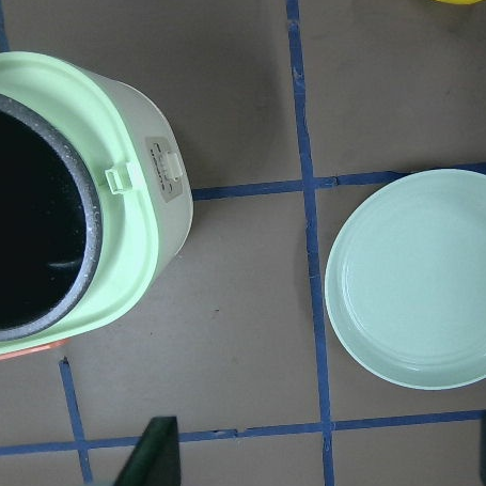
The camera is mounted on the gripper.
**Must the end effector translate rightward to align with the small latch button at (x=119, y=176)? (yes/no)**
no

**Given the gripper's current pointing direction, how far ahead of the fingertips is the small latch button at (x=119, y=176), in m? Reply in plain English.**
The small latch button at (x=119, y=176): 0.106 m.

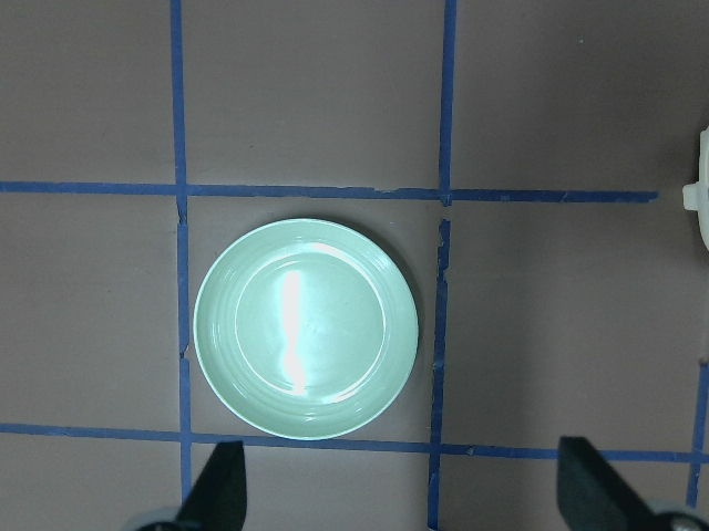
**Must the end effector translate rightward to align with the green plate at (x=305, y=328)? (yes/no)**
no

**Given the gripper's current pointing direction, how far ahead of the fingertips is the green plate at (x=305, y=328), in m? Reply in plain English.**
The green plate at (x=305, y=328): 0.321 m.

